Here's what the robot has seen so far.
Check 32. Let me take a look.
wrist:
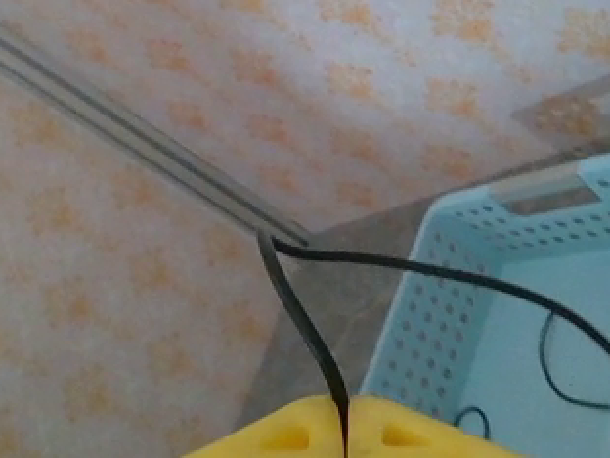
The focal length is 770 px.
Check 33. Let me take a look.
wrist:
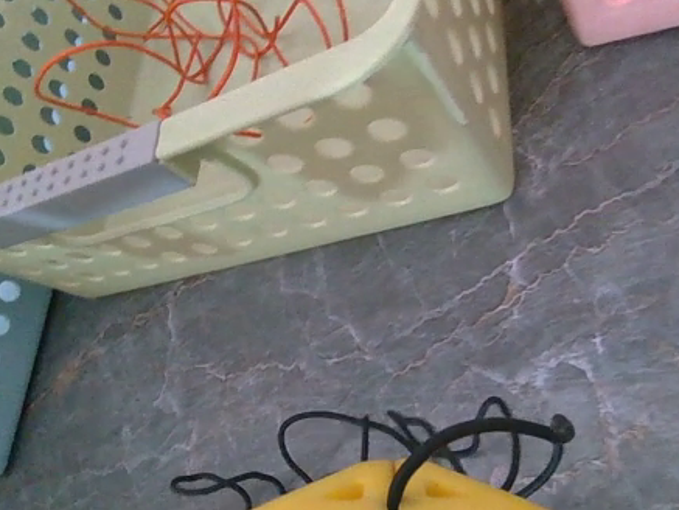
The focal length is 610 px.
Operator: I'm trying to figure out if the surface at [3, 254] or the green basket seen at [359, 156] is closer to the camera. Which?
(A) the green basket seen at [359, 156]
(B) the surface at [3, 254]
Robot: A
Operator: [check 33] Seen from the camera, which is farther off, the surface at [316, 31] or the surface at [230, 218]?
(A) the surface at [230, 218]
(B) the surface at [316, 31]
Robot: B
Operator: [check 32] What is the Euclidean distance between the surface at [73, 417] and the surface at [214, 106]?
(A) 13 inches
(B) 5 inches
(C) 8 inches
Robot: A
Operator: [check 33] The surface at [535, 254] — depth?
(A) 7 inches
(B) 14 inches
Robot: A
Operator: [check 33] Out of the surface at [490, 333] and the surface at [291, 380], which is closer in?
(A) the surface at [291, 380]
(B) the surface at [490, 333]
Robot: B
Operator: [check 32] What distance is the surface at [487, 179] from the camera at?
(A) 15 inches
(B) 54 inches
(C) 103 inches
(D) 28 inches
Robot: D
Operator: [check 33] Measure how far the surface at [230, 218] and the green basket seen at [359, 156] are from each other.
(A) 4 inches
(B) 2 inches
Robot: B
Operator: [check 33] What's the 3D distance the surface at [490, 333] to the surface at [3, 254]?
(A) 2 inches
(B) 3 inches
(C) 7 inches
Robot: C
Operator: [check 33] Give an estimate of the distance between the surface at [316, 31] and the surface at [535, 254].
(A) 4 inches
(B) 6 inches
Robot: B
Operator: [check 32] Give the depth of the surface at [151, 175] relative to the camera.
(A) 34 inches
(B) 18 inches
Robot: A
